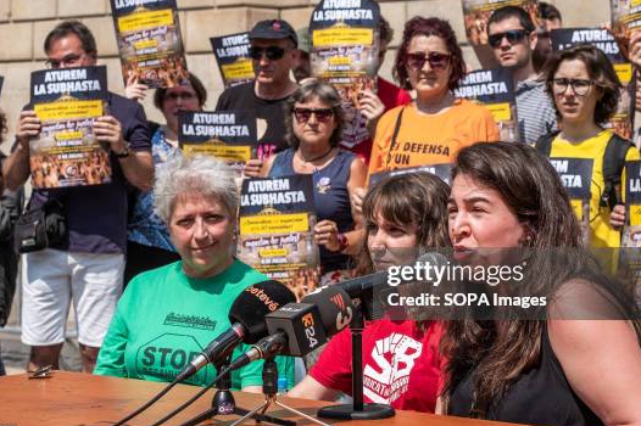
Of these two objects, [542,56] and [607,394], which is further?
[542,56]

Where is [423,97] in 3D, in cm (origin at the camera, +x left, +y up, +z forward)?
(-49, 55, 645)

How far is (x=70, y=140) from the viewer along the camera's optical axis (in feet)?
23.0

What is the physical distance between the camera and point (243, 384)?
15.0ft

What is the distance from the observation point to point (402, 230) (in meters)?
4.22

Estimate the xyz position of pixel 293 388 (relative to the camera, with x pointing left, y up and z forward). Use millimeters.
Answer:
(92, -593, 4559)

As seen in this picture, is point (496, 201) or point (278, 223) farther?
point (278, 223)

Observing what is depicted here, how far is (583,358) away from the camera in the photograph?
320 centimetres

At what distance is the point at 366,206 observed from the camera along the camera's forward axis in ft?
14.1

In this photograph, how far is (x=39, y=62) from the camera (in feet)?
44.9

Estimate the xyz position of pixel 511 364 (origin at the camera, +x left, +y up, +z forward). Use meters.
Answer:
(-0.47, -0.38, 3.36)

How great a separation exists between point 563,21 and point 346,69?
387cm

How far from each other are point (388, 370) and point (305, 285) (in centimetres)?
223

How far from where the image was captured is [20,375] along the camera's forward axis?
4.11 meters

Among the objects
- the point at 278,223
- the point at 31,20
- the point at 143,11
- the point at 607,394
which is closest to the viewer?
the point at 607,394

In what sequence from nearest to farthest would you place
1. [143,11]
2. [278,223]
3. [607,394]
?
[607,394]
[278,223]
[143,11]

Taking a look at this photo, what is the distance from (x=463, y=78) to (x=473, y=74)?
0.07 metres

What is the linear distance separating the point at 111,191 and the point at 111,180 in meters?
0.19

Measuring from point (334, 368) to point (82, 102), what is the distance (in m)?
3.17

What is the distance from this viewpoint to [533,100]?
22.9 feet

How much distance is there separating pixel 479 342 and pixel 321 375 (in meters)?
0.93

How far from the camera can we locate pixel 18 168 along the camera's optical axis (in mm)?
7395

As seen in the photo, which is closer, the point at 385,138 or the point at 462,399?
the point at 462,399
